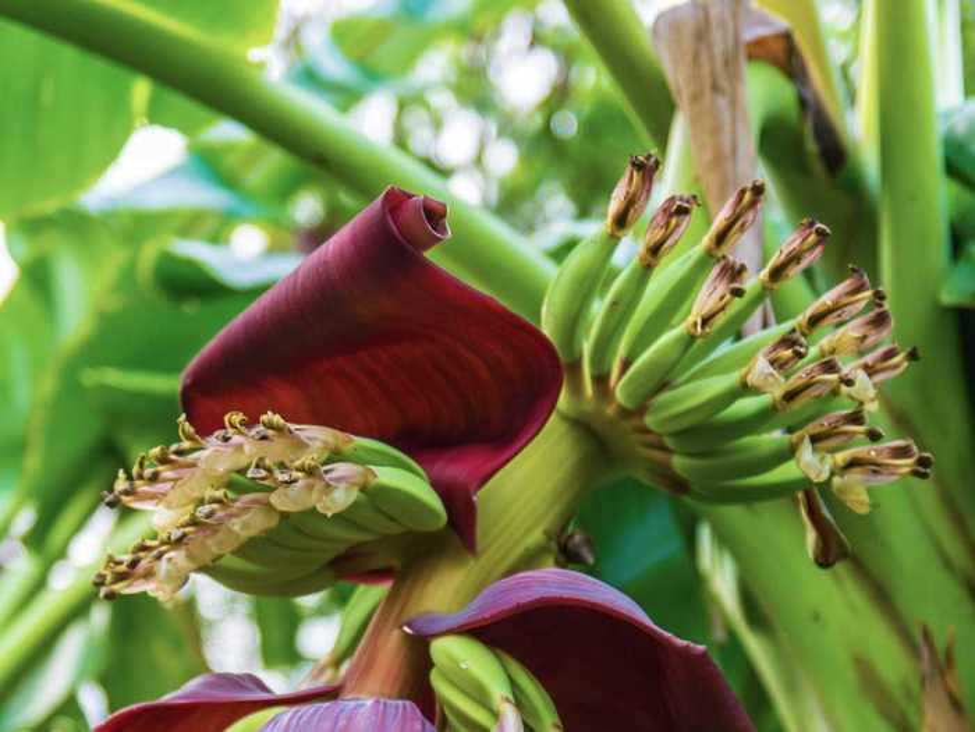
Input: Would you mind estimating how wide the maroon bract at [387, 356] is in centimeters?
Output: 14.5
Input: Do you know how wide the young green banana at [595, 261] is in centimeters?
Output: 1.8
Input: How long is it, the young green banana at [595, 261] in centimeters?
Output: 9.7
